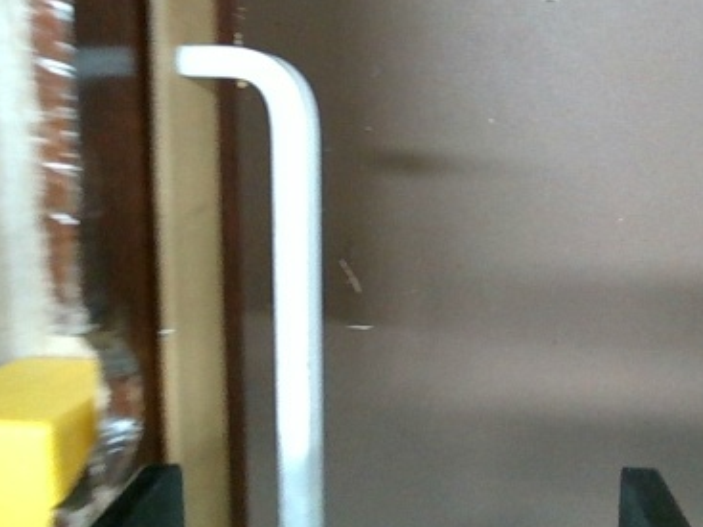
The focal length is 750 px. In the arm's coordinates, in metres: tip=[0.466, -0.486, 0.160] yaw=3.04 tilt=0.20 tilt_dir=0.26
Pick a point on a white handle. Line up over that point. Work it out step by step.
White handle: pixel (280, 85)
Spot straight below the gripper: (497, 285)
Offset right in the picture ≈ -0.030 m
Offset up in the picture ≈ 0.088 m
Picture right, in the arm's axes = (cos(yaw), sin(yaw)) = (cos(3.04), sin(3.04)) = (-0.995, 0.101)
Picture up, in the arm's axes = (-sin(yaw), cos(yaw)) = (-0.101, -0.995)
Move = offset right × picture right + offset up × picture up = -0.030 × (-0.995, 0.101) + 0.088 × (-0.101, -0.995) = (0.021, -0.091) m
New position = tip + move = (0.466, -0.486) + (0.021, -0.091) = (0.487, -0.577) m
Distance to move = √(0.021² + (-0.091)²) = 0.093 m
Lined up already (within 0.02 m)? 0.093 ≥ 0.02, so no
